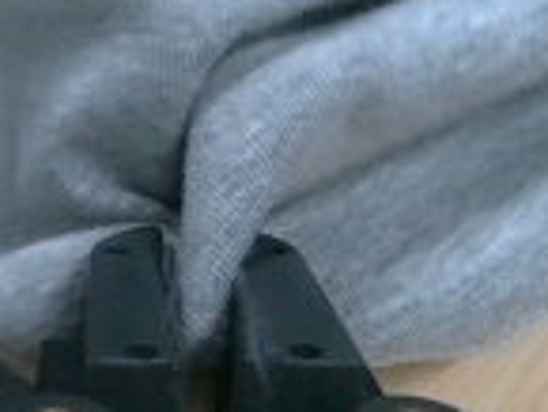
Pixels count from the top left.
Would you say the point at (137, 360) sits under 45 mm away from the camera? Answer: No
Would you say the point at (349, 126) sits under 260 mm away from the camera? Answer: Yes
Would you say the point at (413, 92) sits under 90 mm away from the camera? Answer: No
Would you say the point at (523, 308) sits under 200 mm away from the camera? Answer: Yes
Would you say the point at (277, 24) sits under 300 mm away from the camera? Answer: Yes
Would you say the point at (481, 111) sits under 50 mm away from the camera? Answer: No
